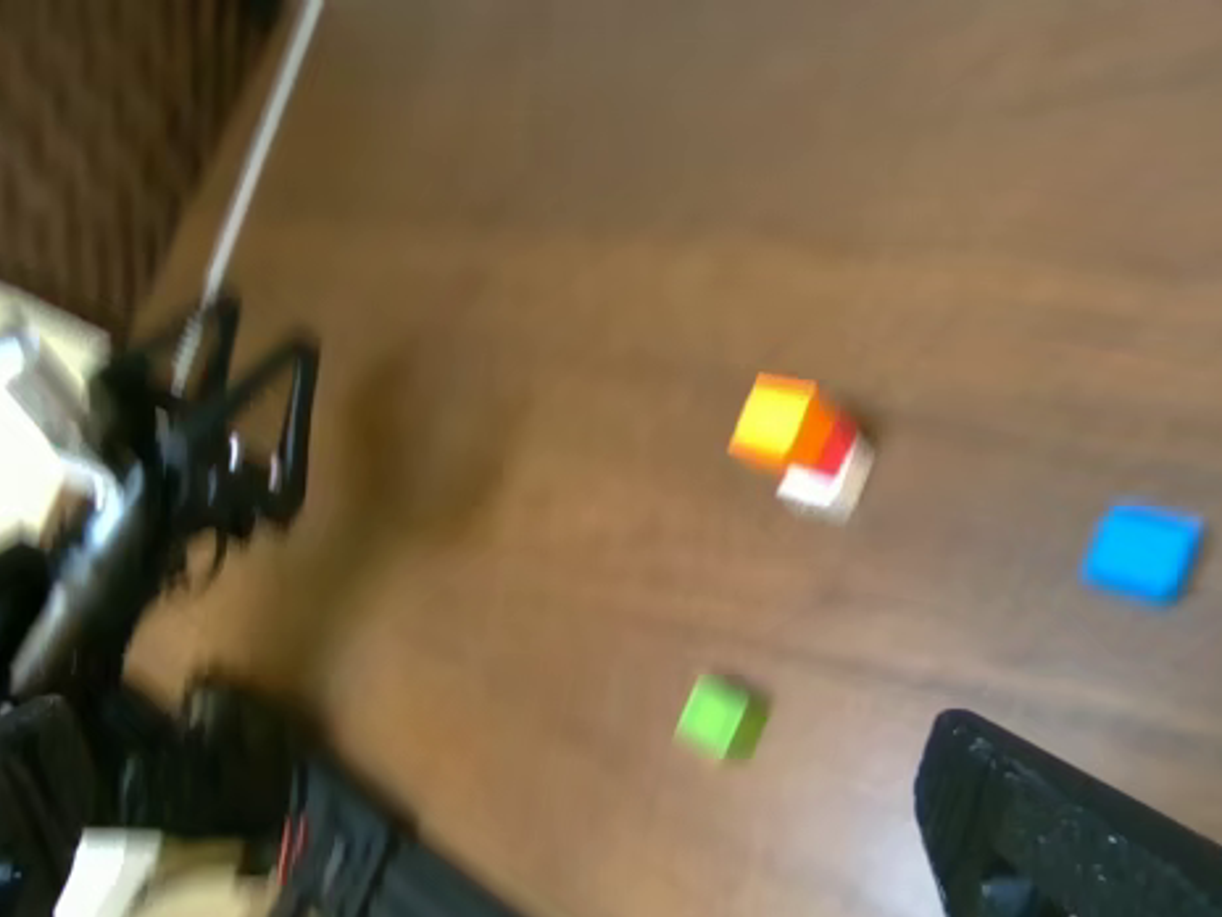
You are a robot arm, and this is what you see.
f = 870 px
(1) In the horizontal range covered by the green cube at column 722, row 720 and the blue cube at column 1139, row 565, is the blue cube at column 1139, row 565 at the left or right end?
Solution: Right.
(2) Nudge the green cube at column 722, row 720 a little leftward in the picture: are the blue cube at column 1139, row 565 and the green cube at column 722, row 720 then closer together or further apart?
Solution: Further apart.
